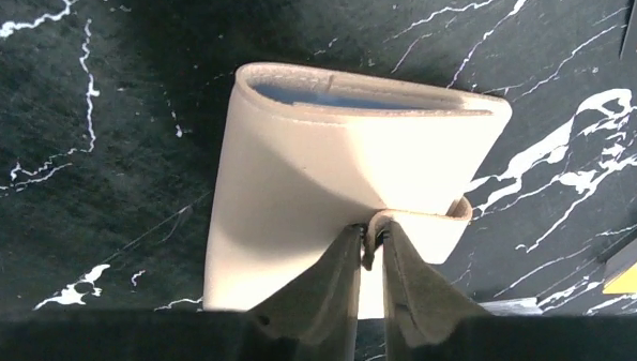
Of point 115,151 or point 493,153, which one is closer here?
point 115,151

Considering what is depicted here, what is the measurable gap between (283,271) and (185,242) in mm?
33

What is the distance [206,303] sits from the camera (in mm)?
176

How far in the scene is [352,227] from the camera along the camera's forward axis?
5.42 inches

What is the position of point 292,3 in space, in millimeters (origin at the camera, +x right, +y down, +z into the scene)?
(-6, -40, 104)

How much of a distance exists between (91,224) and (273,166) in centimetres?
6.1

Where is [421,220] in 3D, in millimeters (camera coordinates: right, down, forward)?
(32, 12, 143)

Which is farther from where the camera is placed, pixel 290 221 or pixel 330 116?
pixel 290 221

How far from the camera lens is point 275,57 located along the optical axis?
11.4 cm

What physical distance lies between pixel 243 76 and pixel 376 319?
0.156 m

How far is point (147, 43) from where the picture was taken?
0.348 feet

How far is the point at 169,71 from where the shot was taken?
0.112 meters

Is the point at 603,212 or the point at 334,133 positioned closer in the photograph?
the point at 334,133

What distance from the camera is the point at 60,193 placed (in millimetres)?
133

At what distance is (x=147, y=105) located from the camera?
118 millimetres

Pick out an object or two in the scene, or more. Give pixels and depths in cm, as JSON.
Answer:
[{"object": "holder", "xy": [347, 166], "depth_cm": 12.3}]

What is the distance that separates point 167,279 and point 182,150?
2.42 inches

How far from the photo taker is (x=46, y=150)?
0.123m
